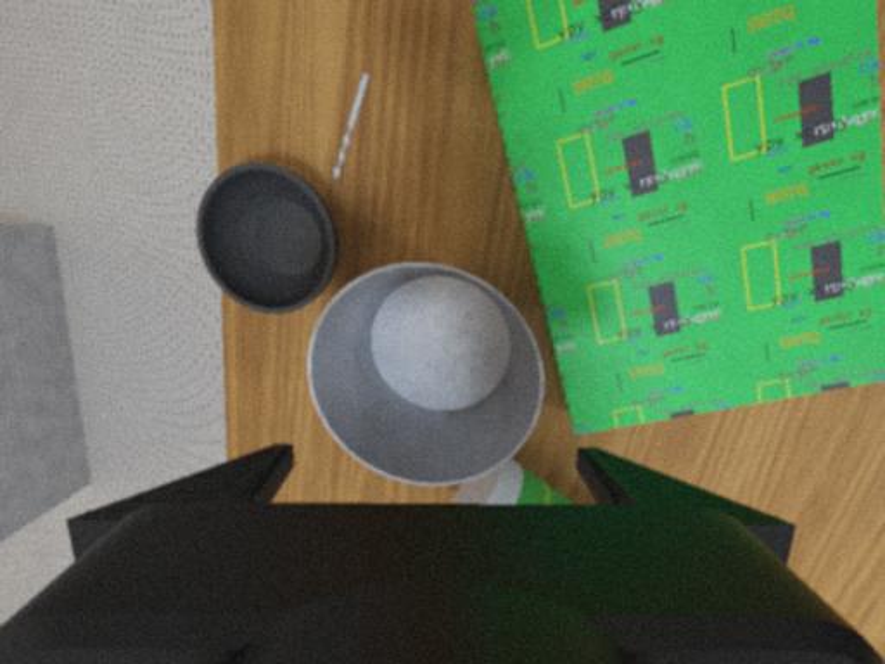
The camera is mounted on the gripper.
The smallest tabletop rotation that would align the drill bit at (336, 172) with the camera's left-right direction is 67°.
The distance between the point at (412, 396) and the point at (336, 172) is 14.7 cm.
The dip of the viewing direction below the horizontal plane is 72°.
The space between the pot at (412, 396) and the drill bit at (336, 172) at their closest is 6.8 cm.
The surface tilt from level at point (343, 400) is 78°.
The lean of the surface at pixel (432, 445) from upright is 14°.
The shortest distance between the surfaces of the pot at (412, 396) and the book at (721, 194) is 1.4 cm.
